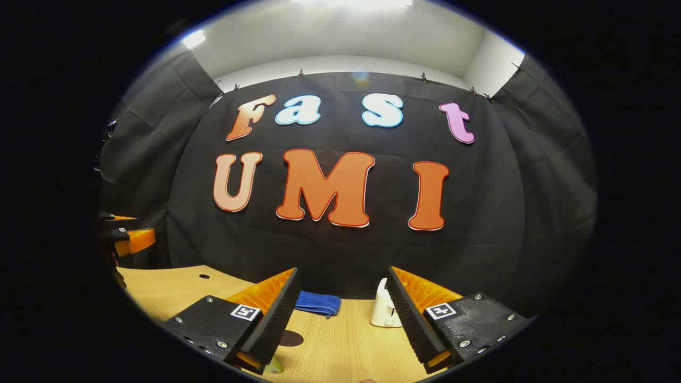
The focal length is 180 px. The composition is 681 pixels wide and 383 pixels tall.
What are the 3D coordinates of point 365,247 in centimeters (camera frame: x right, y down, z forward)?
(8.5, 21.4, 59.9)

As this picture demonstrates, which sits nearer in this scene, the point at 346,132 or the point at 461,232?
the point at 461,232

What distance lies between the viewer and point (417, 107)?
71.0 cm

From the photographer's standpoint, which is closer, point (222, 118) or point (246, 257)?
point (246, 257)

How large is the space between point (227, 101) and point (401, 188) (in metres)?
1.341

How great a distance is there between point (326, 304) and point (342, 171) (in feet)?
1.900

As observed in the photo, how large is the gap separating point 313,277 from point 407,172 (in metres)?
0.604

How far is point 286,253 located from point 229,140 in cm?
73.8

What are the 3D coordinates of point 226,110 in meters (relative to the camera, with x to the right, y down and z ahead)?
(-0.783, -0.656, 0.822)

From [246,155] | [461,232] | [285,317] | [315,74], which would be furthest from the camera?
[315,74]

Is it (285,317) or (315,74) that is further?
(315,74)

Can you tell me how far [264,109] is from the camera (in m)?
0.790

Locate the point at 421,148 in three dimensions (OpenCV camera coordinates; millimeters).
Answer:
(340, -231, 647)

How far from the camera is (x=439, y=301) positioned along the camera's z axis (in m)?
0.075

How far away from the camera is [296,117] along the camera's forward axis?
763 millimetres

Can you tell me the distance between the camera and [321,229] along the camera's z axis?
2.038 ft

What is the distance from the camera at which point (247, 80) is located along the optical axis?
0.987 meters

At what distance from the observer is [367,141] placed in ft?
2.251

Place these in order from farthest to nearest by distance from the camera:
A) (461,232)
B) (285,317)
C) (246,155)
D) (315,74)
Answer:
(315,74), (246,155), (461,232), (285,317)

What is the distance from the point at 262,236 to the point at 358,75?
1190mm

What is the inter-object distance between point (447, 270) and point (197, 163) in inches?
55.20

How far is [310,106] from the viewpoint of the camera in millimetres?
784

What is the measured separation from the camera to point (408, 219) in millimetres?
593
